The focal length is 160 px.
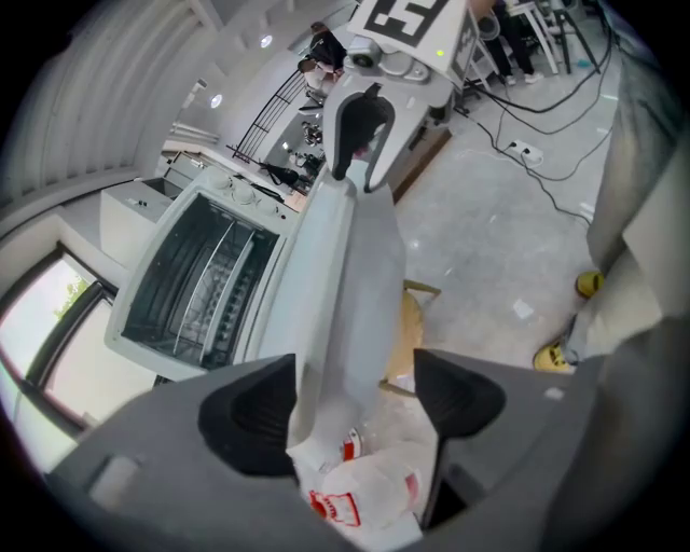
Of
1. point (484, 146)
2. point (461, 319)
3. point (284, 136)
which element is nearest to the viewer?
point (461, 319)

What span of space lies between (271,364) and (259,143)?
7273 mm

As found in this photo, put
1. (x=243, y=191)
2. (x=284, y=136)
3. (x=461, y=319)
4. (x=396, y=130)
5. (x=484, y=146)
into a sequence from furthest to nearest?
(x=284, y=136), (x=484, y=146), (x=461, y=319), (x=243, y=191), (x=396, y=130)

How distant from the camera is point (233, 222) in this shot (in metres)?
0.309

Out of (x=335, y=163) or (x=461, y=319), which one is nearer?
(x=335, y=163)

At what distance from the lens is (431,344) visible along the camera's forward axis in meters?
0.650

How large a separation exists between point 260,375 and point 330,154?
0.191 metres

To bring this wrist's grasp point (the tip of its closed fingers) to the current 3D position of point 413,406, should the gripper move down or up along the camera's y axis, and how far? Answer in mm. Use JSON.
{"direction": "down", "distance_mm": 506}

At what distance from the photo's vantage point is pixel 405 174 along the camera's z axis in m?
1.301

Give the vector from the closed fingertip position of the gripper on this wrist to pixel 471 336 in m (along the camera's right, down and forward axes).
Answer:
(0.456, 0.193, 0.426)

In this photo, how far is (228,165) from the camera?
3.954 m

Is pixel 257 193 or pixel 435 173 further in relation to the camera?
pixel 435 173

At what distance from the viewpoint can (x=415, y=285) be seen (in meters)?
0.626

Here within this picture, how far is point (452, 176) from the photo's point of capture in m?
0.960

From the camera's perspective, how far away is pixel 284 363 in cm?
6.8

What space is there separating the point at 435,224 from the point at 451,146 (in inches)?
35.48

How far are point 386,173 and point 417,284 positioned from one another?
56.0cm

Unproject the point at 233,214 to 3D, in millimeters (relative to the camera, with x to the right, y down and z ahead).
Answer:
(-258, -130, 294)

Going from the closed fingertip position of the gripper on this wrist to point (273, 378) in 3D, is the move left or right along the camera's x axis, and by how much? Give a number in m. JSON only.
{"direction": "left", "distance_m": 0.041}

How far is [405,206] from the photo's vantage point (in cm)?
124.2

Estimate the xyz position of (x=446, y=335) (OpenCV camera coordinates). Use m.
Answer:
(0.399, 0.263, 0.618)

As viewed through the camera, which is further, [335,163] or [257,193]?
[257,193]

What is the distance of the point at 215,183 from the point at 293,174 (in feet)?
6.907

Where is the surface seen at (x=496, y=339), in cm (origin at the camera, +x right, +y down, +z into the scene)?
(51.3, 23.3, 45.1)

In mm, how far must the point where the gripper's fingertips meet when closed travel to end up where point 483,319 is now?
663

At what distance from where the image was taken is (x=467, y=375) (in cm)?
4.8

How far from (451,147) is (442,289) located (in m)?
1.300
